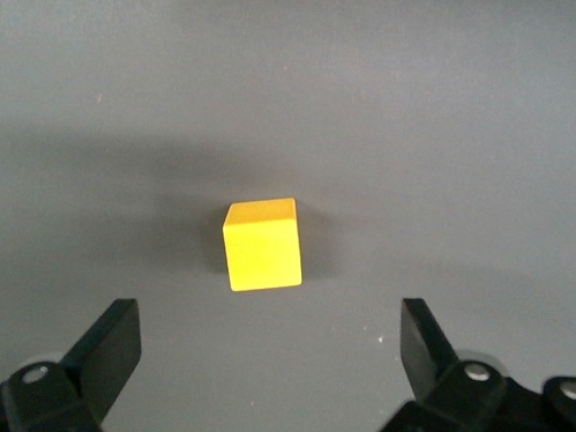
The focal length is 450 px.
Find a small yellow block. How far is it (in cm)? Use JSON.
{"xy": [262, 243], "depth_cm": 30.5}
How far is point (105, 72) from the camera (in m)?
0.329
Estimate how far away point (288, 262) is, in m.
0.309
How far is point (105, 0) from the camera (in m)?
0.319
